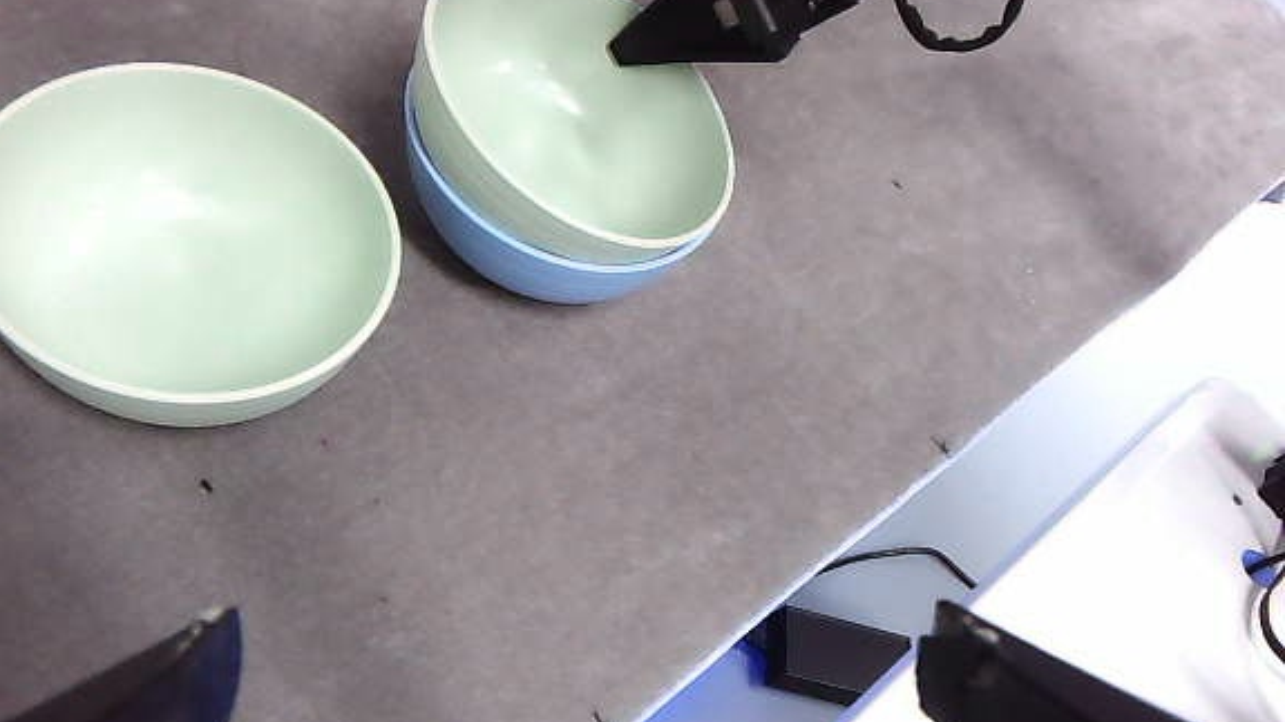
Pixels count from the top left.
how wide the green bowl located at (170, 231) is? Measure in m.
0.138 m

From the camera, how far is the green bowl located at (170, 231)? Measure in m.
Approximately 0.382 m.

